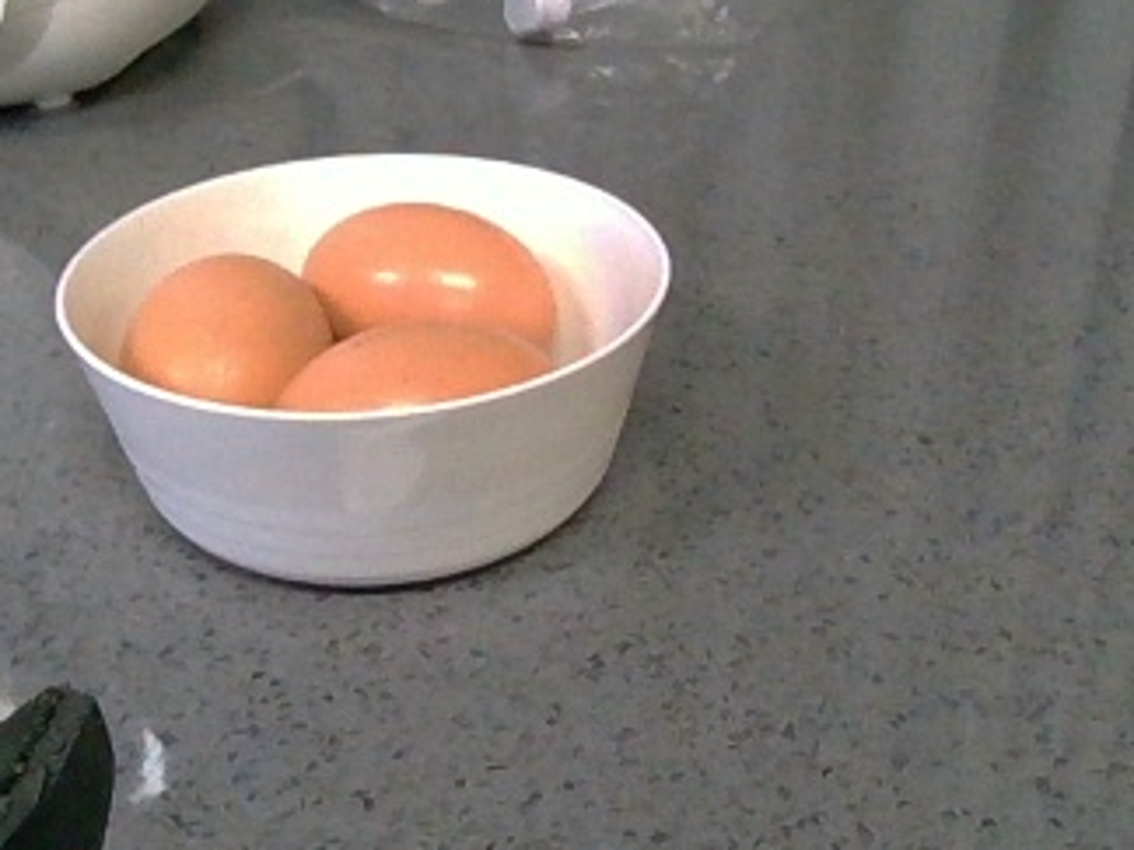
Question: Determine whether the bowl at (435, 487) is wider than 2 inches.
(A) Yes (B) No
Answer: A

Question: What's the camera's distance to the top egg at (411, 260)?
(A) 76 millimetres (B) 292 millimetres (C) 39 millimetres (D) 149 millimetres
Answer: B

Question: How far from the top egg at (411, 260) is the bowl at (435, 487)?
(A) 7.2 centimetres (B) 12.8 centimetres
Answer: A

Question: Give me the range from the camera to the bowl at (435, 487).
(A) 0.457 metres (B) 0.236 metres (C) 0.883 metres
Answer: B

